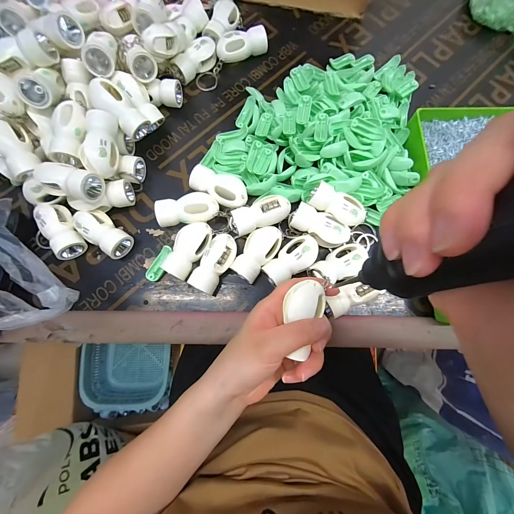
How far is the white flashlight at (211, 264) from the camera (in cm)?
27.4
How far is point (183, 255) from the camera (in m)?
0.267
